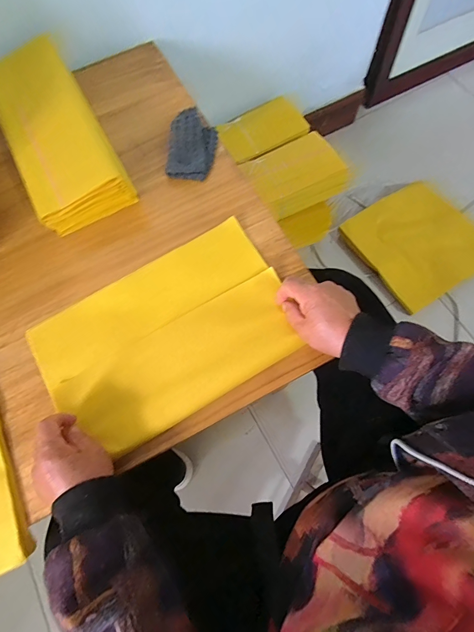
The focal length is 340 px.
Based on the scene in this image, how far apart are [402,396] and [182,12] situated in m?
1.258

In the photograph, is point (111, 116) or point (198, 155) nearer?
point (198, 155)

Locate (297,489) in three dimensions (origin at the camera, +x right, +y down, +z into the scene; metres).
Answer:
(0.134, 0.386, 0.757)

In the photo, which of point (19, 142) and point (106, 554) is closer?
point (106, 554)

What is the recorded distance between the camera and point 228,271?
1.485 feet

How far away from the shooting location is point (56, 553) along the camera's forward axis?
29.4 centimetres

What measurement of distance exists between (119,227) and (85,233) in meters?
0.049

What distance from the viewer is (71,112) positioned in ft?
1.619

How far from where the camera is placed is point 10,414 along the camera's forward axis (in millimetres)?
414

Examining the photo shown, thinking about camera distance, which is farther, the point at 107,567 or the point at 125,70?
the point at 125,70

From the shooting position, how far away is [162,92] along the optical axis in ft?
1.939

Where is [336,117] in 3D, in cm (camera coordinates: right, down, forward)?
(32.0, -63.9, 110.2)

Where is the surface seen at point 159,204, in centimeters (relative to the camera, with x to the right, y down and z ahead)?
(-11.7, -16.7, 51.5)

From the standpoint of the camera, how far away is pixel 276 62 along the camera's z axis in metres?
1.051

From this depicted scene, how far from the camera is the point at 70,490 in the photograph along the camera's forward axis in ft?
1.088

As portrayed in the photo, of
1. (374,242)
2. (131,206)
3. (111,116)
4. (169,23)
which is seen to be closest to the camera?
(131,206)

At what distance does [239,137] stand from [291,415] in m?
0.683

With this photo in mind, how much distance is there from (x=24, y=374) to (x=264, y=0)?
1.135 meters

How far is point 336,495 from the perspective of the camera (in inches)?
13.47

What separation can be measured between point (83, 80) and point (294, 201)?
1.546ft

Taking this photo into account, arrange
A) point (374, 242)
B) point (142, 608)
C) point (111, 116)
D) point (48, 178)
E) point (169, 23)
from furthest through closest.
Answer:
point (169, 23)
point (374, 242)
point (111, 116)
point (48, 178)
point (142, 608)

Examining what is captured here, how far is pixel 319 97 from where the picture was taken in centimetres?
107.2

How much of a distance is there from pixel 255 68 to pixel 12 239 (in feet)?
3.169
